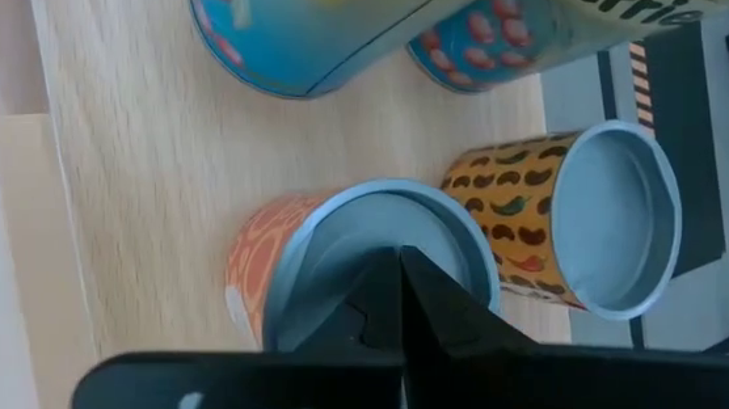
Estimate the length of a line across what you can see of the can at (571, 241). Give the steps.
Real size ≈ 5.6 cm
Endpoints: (549, 135), (585, 308)
Size in the image = √((585 - 549)² + (308 - 135)²) = 177 px
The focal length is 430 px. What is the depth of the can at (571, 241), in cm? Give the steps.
Distance from the camera = focal length × real size / size in the image = 430 × 5.6 / 177 = 13.6 cm
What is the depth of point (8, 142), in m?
0.15
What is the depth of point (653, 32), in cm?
11.5
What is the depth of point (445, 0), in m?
0.09
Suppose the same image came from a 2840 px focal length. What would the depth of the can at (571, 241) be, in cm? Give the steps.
Distance from the camera = focal length × real size / size in the image = 2840 × 5.6 / 177 = 89.9 cm
